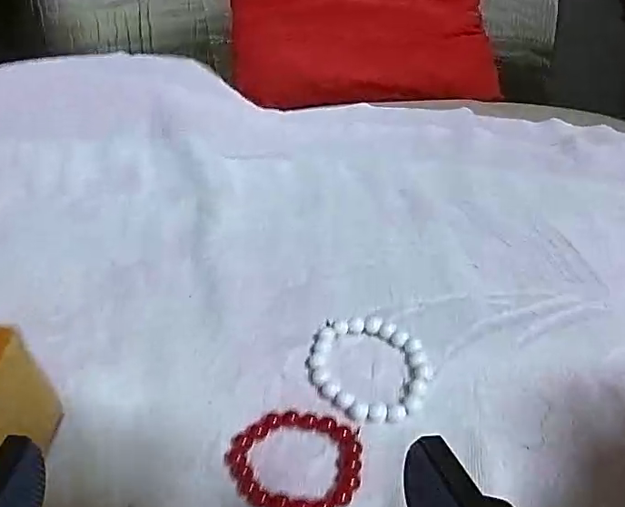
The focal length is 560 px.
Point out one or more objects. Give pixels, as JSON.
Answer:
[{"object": "white bead bracelet", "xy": [367, 367]}, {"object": "red bead bracelet", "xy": [293, 463]}]

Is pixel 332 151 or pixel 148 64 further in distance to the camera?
pixel 148 64

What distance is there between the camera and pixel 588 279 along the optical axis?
35.7cm

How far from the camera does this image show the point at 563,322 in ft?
1.045

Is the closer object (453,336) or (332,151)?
(453,336)

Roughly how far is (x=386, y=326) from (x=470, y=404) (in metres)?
0.068

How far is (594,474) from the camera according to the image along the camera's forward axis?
0.232m

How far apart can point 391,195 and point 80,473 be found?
321mm

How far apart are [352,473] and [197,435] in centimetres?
7.9

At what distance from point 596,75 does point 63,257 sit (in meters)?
1.056

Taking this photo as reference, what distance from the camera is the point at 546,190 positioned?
466mm

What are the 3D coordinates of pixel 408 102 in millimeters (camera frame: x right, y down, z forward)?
(140, -214, 766)

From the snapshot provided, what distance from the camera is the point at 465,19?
0.787 metres

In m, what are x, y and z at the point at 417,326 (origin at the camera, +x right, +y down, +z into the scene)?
(0.062, 0.041, 0.319)

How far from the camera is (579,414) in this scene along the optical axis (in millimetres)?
262

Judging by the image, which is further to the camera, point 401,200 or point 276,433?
point 401,200

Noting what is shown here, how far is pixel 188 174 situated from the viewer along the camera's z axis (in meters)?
0.484

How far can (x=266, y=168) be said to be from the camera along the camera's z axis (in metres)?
0.502
